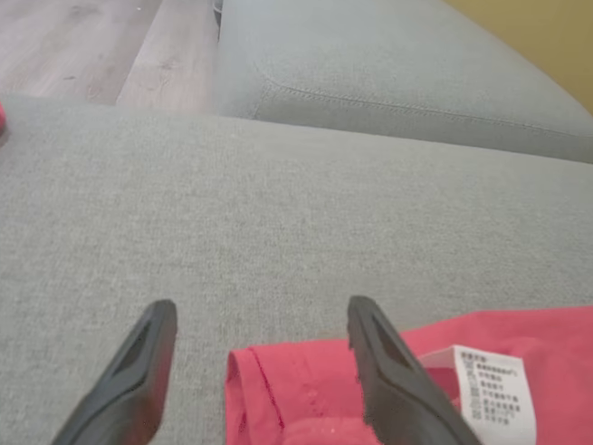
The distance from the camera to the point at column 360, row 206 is 29 cm.
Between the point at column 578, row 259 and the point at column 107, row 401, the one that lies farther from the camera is the point at column 578, row 259.
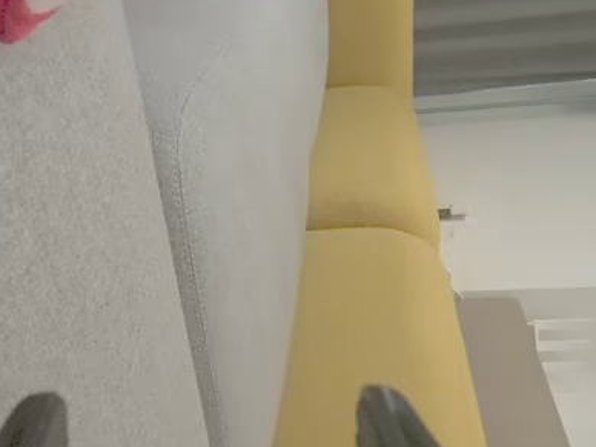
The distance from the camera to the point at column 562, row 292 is 213 cm.
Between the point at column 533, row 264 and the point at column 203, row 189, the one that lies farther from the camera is the point at column 533, row 264.
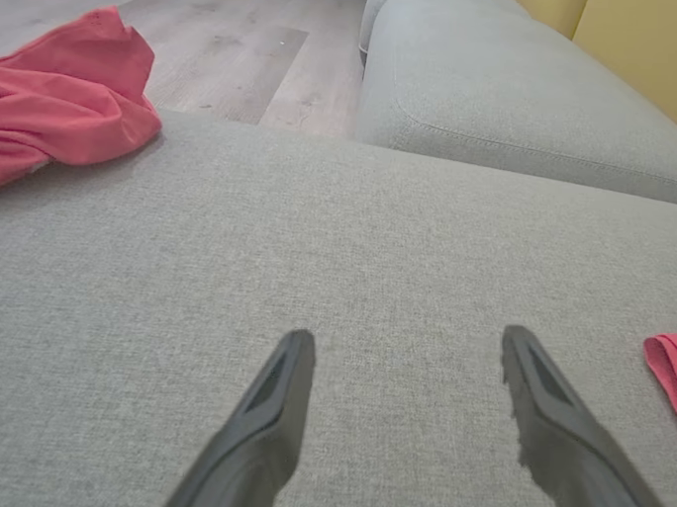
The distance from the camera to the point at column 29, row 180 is 31 cm.
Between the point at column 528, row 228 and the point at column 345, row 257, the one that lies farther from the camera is the point at column 528, row 228.
